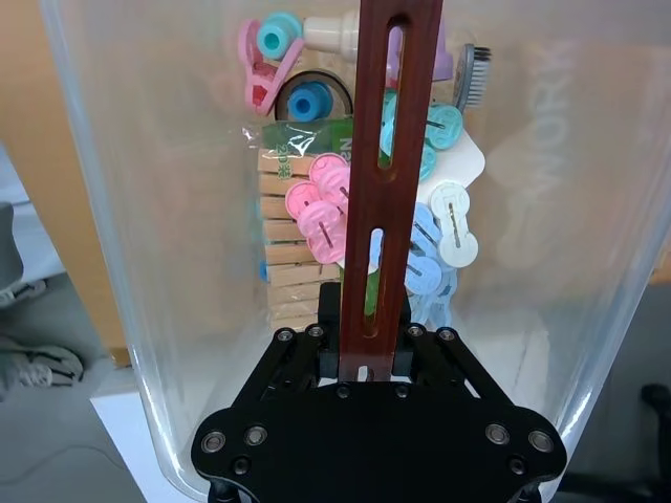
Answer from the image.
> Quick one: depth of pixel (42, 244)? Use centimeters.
66.8
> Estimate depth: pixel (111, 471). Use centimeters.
126.4
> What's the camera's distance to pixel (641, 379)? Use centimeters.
112.9
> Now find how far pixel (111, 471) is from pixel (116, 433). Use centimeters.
101.1
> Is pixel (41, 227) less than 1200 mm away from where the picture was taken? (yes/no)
Yes
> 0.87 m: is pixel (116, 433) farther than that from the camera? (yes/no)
No
